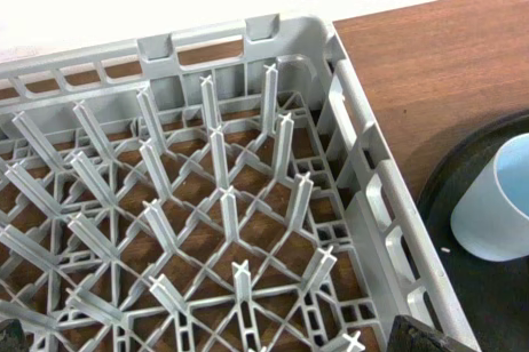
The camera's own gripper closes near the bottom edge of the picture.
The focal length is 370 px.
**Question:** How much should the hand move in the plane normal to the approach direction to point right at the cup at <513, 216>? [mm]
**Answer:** 198 right and 39 down

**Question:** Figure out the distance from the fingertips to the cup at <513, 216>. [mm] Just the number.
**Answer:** 247

